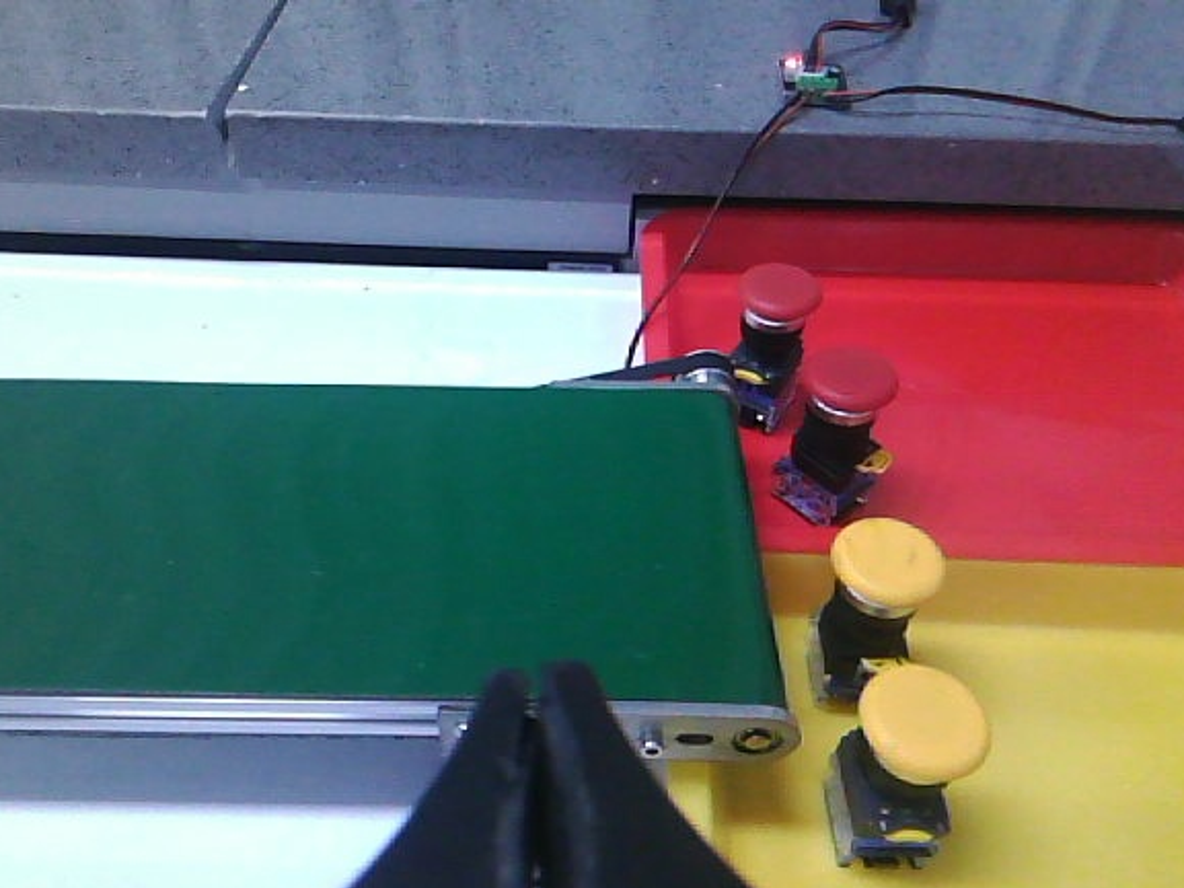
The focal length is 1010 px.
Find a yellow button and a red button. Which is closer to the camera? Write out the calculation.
Yellow button: pixel (921, 720), depth ≈ 30.3 cm
Red button: pixel (780, 292), depth ≈ 45.5 cm
Compare the depths: 30.3 < 45.5
Answer: yellow button
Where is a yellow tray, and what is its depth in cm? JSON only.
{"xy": [1063, 874], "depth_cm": 34.8}
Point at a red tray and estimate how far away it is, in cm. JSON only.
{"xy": [1037, 334], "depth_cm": 55.3}
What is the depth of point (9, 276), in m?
0.599
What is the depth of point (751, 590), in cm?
35.0
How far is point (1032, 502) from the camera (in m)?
0.465
